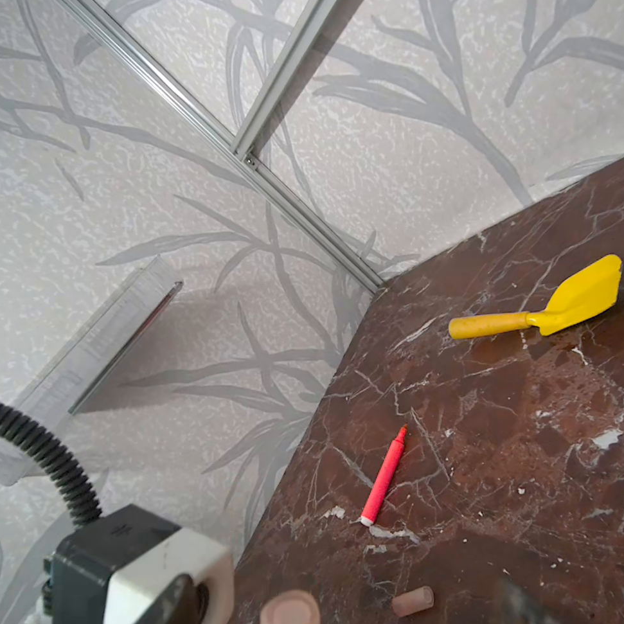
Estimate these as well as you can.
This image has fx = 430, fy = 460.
Q: Which side of the yellow toy shovel is the inner side, facing the translucent pinkish pen cap at pixel [291, 612], in the image, right or left?
A: Left.
Q: If a vertical line swept across the image from right to left, which would it hit last: the translucent pinkish pen cap at pixel [291, 612] or the yellow toy shovel?
A: The translucent pinkish pen cap.
Q: Switching sharp focus from the yellow toy shovel to the translucent pinkish pen cap at pixel [291, 612], should the focus distance move nearer or farther?
A: Nearer.
